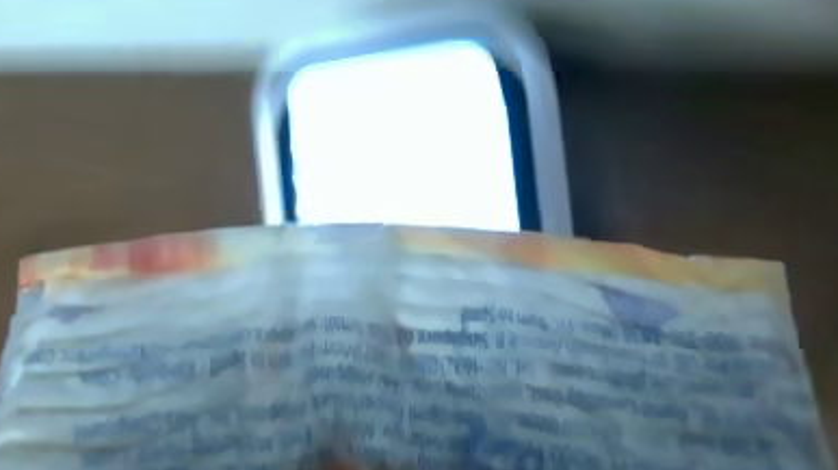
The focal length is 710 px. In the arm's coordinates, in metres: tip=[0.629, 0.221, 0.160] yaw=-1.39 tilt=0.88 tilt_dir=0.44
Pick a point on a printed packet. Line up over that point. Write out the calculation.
Printed packet: pixel (395, 367)
Spot straight below the gripper: (375, 439)
Error right in the picture ≈ 0.012 m
Error up in the picture ≈ 0.004 m
Picture right, in the arm's axes = (cos(yaw), sin(yaw)) = (cos(-1.39), sin(-1.39)) = (0.180, -0.984)
Picture up, in the arm's axes = (-sin(yaw), cos(yaw)) = (0.984, 0.180)
Move = error right · picture right + error up · picture up = 0.012 · (0.180, -0.984) + 0.004 · (0.984, 0.180) = (0.006, -0.011) m
Target = tip + move = (0.629, 0.221) + (0.006, -0.011) = (0.635, 0.210) m
Distance to move = √(0.006² + (-0.011)²) = 0.013 m
Already lined up (within 0.02 m)? 0.013 < 0.02, so yes
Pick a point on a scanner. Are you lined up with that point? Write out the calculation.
Scanner: pixel (410, 128)
Spot straight below the gripper: (375, 439)
Error right in the picture ≈ -0.012 m (as if seen from straight overhead; perspective puts the point's pixel right of the landing spot)
Error up in the picture ≈ 0.084 m
Picture right, in the arm's axes = (cos(yaw), sin(yaw)) = (cos(-1.39), sin(-1.39)) = (0.180, -0.984)
Picture up, in the arm's axes = (-sin(yaw), cos(yaw)) = (0.984, 0.180)
Move = error right · picture right + error up · picture up = -0.012 · (0.180, -0.984) + 0.084 · (0.984, 0.180) = (0.080, 0.027) m
Target = tip + move = (0.629, 0.221) + (0.080, 0.027) = (0.709, 0.248) m
Distance to move = √(0.080² + 0.027²) = 0.084 m
Lined up (within 0.02 m)? 0.084 ≥ 0.02, so no
